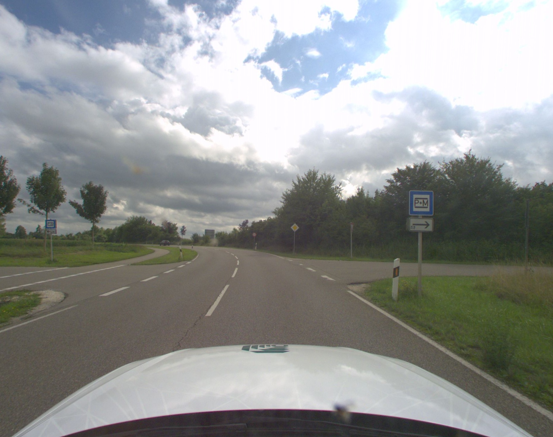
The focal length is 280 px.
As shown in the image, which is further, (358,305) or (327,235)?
(327,235)

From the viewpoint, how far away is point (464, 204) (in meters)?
21.5

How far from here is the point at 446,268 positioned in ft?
49.8

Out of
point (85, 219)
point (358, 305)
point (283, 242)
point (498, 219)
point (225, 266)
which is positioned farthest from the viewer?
point (283, 242)

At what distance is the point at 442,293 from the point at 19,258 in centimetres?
2583

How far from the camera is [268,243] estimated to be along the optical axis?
4663 cm

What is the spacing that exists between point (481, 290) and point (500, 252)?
1472 cm

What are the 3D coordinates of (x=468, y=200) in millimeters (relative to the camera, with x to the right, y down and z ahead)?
(13891, -1240, 21535)

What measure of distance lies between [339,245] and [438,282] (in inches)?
773

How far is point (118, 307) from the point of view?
6.28 m

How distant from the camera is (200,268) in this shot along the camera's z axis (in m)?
15.2

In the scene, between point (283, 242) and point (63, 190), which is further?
point (283, 242)

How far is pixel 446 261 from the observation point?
18867 millimetres

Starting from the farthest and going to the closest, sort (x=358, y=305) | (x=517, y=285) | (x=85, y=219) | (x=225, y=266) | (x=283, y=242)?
(x=283, y=242)
(x=85, y=219)
(x=225, y=266)
(x=517, y=285)
(x=358, y=305)

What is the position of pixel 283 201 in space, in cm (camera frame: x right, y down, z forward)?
(76, -188, 3352)

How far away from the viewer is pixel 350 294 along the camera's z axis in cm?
756

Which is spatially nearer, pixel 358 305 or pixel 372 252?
pixel 358 305

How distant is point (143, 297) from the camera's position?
24.4 ft

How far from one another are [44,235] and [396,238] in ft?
95.0

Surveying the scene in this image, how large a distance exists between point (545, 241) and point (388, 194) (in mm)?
11829

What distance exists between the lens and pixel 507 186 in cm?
2070

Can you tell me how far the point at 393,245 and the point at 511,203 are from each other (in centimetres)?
864

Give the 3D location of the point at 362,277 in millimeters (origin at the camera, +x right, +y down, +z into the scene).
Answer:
(3351, 2284, 11233)
